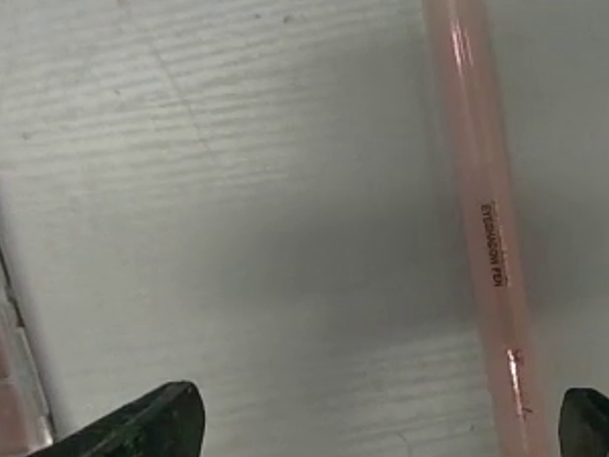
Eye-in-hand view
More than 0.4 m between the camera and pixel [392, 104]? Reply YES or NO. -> NO.
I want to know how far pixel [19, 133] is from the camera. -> 0.207 m.
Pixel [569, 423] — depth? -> 0.136 m.
